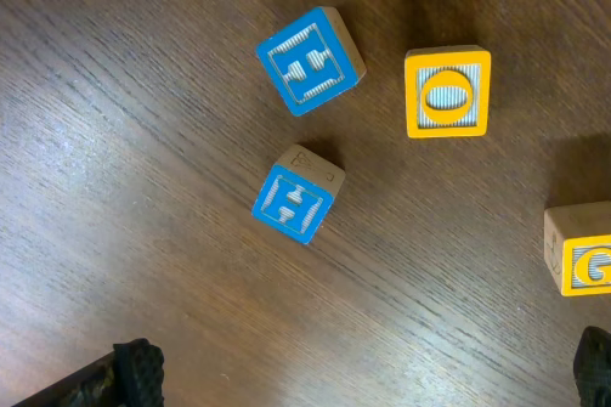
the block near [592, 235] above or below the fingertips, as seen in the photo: above
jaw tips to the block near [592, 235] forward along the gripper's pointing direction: 2.9 inches
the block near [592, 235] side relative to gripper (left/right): right
